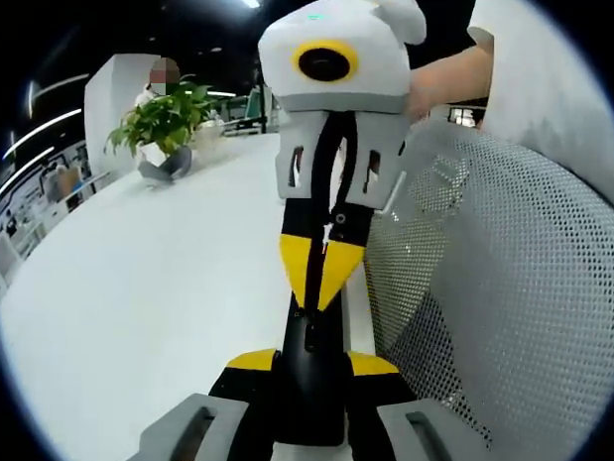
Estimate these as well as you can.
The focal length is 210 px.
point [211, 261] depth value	0.207 meters
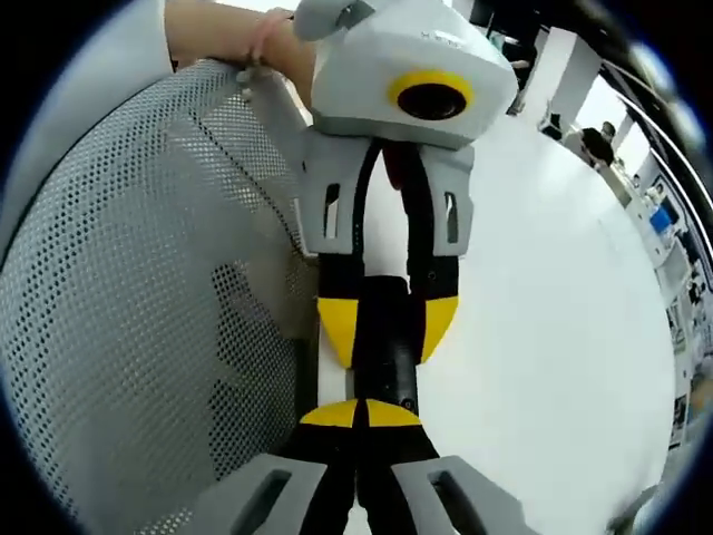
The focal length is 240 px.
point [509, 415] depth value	0.132 meters
